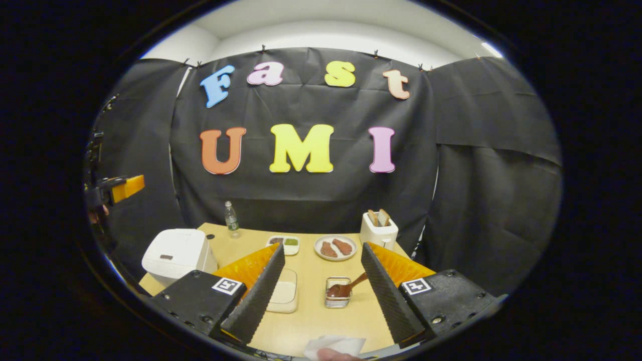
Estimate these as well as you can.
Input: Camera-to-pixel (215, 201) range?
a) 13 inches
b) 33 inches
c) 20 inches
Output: b)
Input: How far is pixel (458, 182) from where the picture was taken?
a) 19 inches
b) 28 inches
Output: b)
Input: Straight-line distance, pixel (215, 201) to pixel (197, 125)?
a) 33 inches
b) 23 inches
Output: b)
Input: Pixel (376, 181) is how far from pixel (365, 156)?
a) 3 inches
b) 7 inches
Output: b)
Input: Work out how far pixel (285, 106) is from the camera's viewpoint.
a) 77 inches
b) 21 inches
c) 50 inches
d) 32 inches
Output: d)
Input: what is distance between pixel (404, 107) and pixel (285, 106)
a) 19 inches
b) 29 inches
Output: b)
